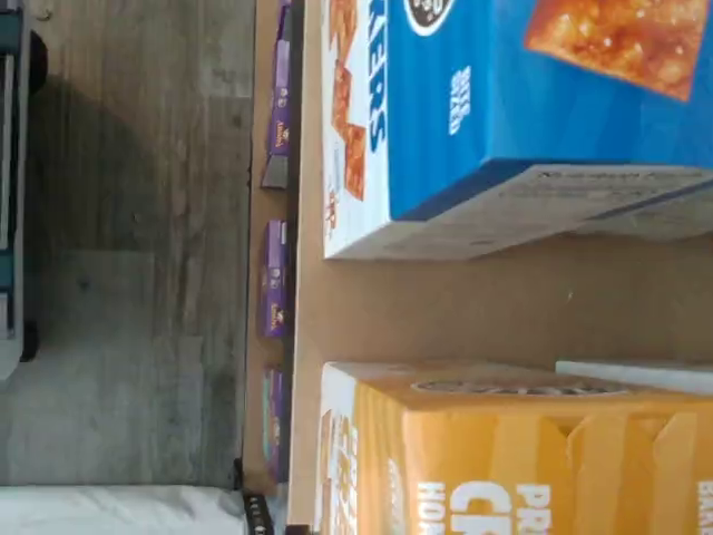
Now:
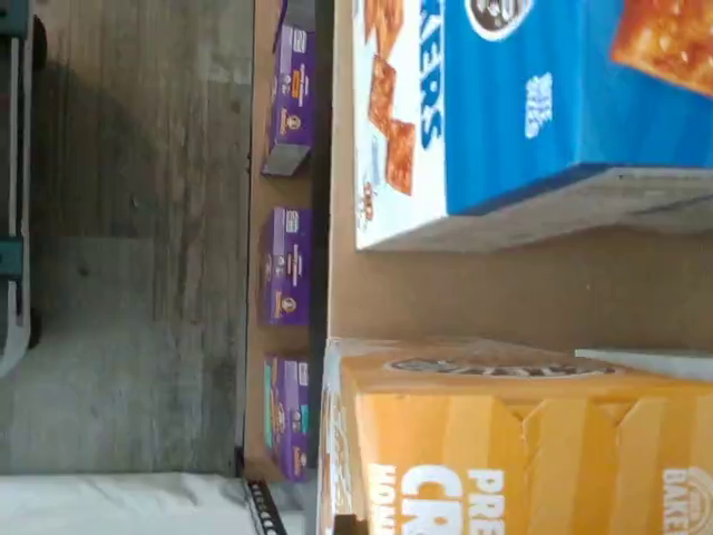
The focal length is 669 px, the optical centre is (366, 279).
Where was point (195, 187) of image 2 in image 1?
[196, 200]
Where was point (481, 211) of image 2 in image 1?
[422, 215]
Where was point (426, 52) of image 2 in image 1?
[373, 53]
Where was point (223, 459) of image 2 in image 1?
[223, 472]
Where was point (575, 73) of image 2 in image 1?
[488, 63]
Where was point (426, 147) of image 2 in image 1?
[373, 150]
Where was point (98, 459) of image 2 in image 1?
[97, 473]
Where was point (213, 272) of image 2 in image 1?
[213, 284]
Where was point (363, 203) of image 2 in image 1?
[329, 211]
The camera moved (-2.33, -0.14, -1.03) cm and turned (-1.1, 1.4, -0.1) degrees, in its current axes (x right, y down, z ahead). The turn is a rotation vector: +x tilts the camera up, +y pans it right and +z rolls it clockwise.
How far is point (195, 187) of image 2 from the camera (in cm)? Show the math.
In image 1: (196, 200)
Lens distortion: small
Corrected for the turn = (196, 200) rotated by (1.1, -1.4, 0.1) degrees = (178, 186)
Shift in x = 178 − 195 = -17 px
Pixels from centre = 178 − 366 = -188 px
Depth = (focal length × move right − pixels from centre × move ahead) ÷ shift = (669 × (-2.33) − (-188) × (-1.03)) ÷ (-17) = (-1558.77 − 193.64) ÷ (-17) = -1752.41 ÷ (-17) = 103.1 cm
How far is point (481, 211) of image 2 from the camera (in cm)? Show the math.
In image 1: (422, 215)
Lens distortion: small
Corrected for the turn = (422, 215) rotated by (1.1, -1.4, 0.1) degrees = (406, 202)
Shift in x = 406 − 481 = -75 px
Pixels from centre = 406 − 366 = 40 px
Depth = (focal length × move right − pixels from centre × move ahead) ÷ shift = (669 × (-2.33) − 40 × (-1.03)) ÷ (-75) = (-1558.77 − (-41.2)) ÷ (-75) = -1517.57 ÷ (-75) = 20.2 cm
